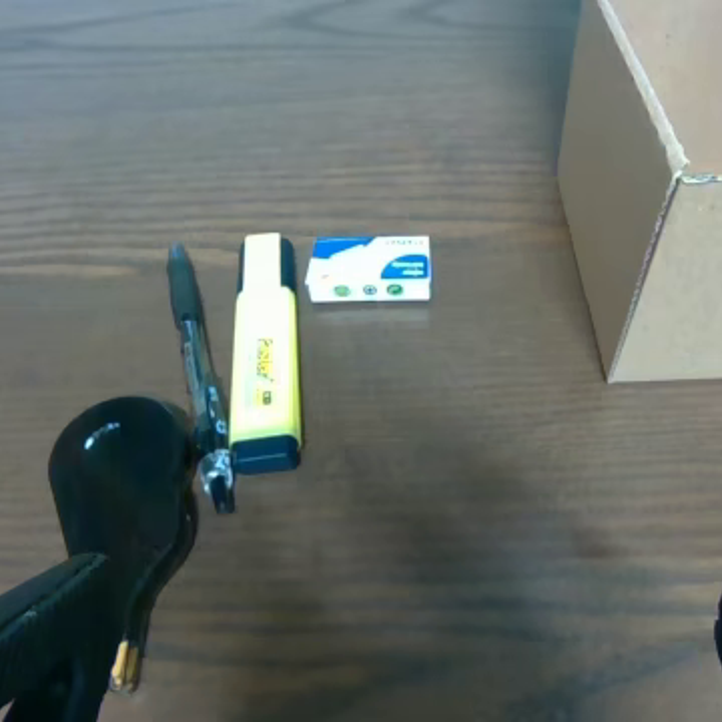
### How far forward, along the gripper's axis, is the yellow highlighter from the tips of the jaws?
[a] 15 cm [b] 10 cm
[a] 15 cm

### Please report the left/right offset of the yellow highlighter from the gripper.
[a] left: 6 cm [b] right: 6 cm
[a] left: 6 cm

